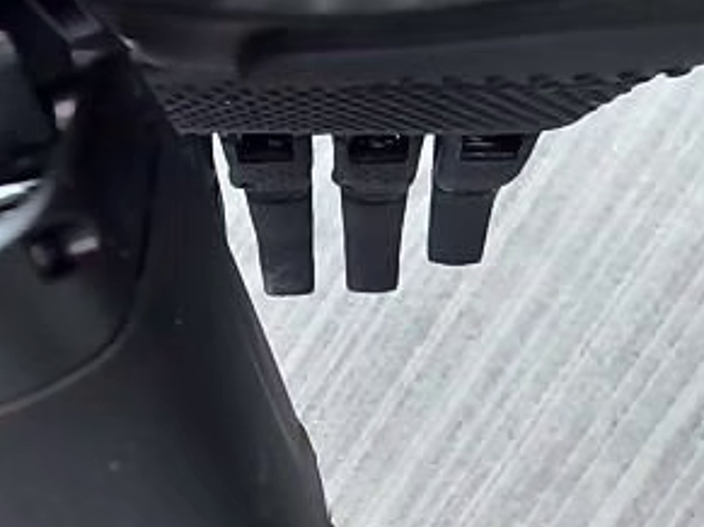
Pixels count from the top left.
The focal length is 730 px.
Question: Identify the one closer to the camera: the point at (371, 153) or the point at (381, 114).
Answer: The point at (381, 114)

Question: Does the point at (339, 95) lie farther from the camera than the point at (122, 462)?
Answer: Yes

Question: If I drew a straight line from the point at (231, 284) to the point at (339, 95), how long would it be?
Answer: About 28 millimetres

Question: Depth to the point at (110, 49), please.
Answer: About 60 millimetres

Question: How much more distant from the viewpoint is the point at (555, 313) than the point at (231, 284)?
Answer: About 570 millimetres

Question: distance from the point at (110, 49) to the point at (122, 462)?
Answer: About 35 millimetres

